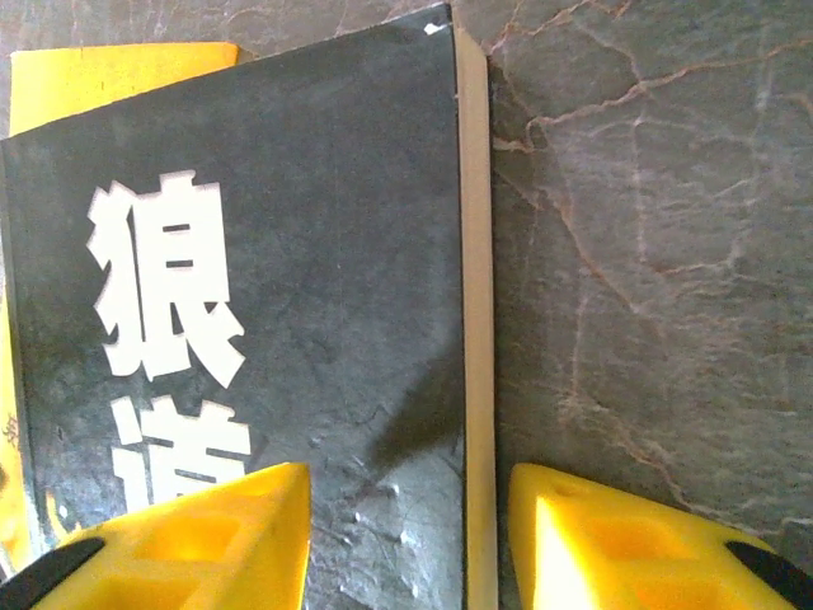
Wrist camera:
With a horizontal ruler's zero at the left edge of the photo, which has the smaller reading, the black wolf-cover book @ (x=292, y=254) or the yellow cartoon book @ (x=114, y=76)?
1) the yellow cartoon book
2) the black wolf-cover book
1
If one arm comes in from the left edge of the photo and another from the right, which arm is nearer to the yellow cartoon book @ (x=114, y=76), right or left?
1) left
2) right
1
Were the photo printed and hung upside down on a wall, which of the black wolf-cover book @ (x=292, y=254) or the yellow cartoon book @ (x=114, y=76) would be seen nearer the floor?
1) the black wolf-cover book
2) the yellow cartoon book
2
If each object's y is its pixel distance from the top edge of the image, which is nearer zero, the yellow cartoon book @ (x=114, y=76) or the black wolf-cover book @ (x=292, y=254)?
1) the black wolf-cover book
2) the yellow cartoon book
2
